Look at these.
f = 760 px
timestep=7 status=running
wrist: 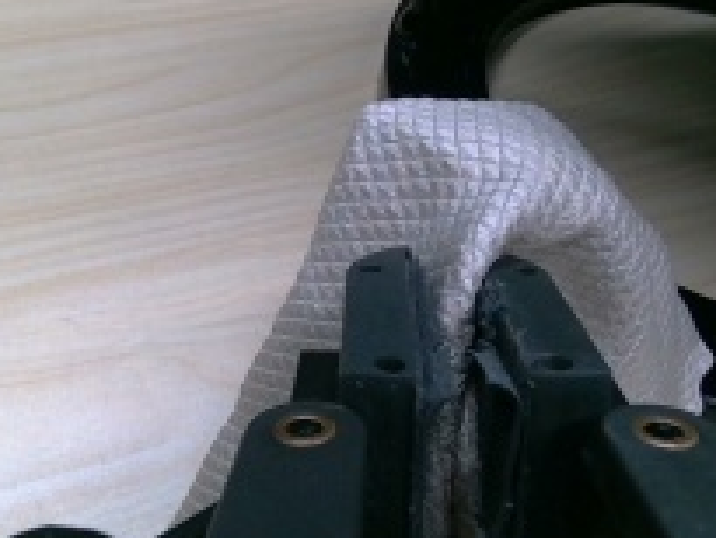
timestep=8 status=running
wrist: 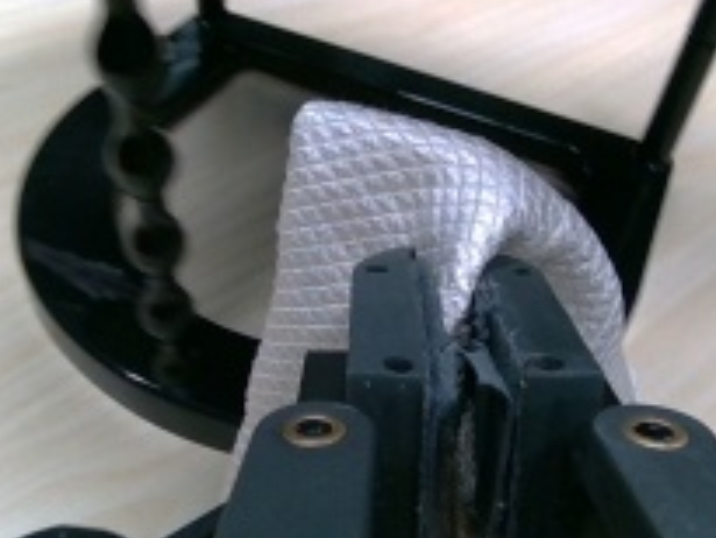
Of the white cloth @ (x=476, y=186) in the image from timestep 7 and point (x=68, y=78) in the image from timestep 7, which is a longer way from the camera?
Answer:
Point (x=68, y=78) in the image from timestep 7
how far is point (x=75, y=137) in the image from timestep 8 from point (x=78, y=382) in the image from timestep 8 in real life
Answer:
11.9 cm
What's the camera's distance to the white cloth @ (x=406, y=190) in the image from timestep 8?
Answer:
13.2 cm
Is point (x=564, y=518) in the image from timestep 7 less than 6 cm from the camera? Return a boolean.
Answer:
False
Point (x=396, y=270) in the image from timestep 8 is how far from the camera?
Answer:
10.9 cm
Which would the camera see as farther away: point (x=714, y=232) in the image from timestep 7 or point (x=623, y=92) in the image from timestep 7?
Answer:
Point (x=623, y=92) in the image from timestep 7
